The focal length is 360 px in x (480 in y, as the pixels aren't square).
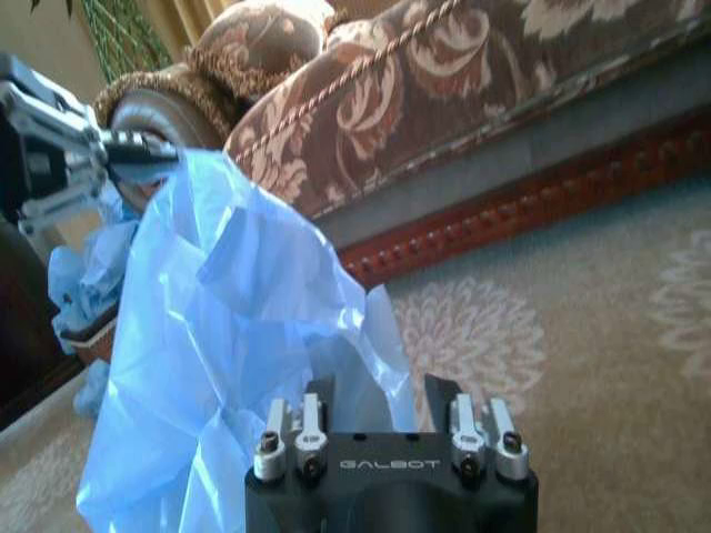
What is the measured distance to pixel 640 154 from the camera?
0.65 m

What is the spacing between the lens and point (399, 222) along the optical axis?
81.5 cm

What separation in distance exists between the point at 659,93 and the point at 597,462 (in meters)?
0.49

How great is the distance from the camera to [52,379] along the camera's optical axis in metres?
1.71

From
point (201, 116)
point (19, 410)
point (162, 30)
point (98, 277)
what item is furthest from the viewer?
point (162, 30)

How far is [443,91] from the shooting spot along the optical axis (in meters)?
0.62

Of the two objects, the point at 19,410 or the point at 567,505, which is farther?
the point at 19,410

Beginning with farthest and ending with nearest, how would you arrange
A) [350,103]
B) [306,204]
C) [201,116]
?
[201,116] > [306,204] > [350,103]

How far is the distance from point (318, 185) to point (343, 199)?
55mm

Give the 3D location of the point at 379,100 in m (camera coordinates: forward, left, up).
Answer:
(0.654, -0.037, 0.235)

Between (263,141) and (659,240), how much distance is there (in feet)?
2.56

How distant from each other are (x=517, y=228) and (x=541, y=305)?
12.8 centimetres

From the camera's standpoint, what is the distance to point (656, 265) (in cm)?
63.8

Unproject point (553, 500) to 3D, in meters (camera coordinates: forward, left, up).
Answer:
(0.451, -0.244, -0.214)

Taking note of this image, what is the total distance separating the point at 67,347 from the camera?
58.37 inches

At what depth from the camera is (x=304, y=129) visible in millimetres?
707

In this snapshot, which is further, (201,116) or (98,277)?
(98,277)

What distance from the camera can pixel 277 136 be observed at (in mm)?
728

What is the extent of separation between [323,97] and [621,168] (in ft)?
1.85

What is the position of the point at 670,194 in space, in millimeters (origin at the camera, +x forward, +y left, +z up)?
(743, -645, 122)

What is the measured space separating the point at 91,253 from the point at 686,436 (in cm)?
163.2

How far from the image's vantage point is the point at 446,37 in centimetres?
59.8

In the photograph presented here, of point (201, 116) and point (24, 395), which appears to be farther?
point (24, 395)
